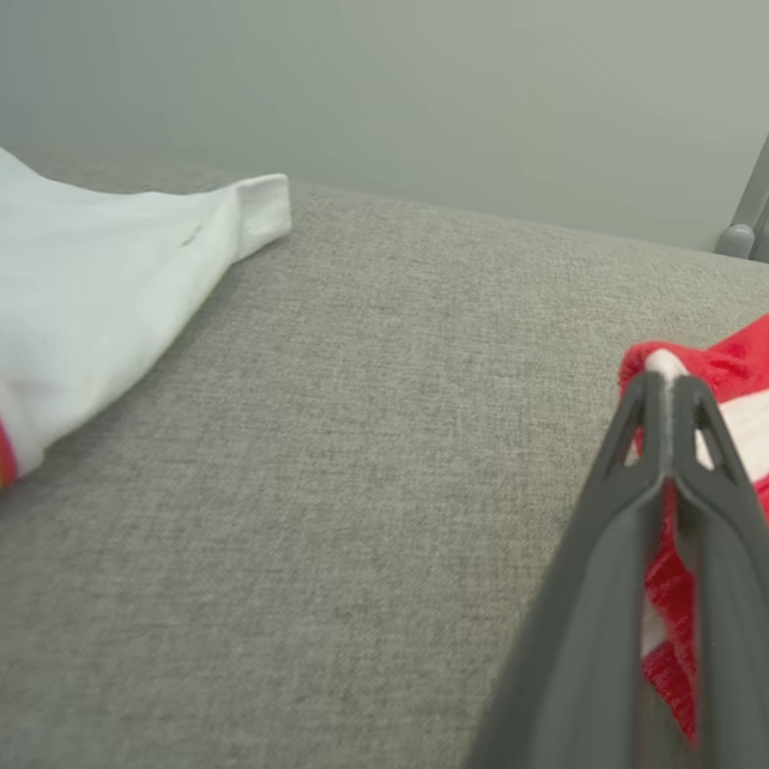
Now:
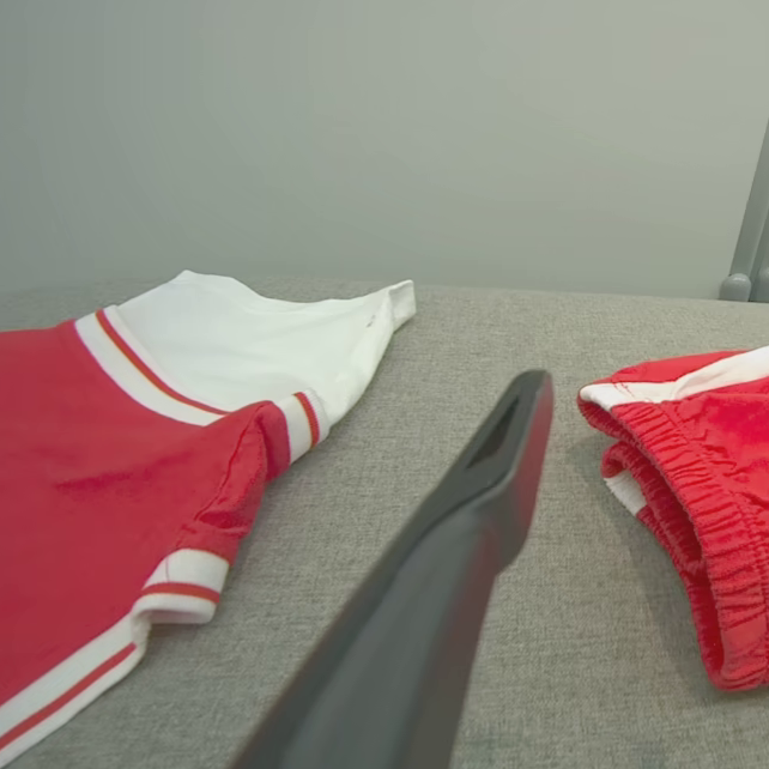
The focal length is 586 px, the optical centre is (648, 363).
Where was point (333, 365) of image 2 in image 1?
[103, 314]
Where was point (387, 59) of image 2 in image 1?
out of view
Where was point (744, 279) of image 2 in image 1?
[747, 232]
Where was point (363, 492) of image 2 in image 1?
[99, 586]
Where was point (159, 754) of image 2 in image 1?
out of view
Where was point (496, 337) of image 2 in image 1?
[418, 282]
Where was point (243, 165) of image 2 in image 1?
out of view
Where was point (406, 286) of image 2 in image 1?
[274, 184]
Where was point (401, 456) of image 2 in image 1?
[198, 505]
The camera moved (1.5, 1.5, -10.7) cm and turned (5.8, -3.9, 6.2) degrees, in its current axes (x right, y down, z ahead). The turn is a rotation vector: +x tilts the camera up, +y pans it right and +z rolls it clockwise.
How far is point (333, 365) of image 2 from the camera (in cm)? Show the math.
In image 1: (103, 314)
Lens distortion: too large to triangulate
Estimated depth: about 24.6 cm
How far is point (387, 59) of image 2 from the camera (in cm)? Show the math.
In image 1: out of view, so can't triangulate
Estimated depth: about 49.0 cm
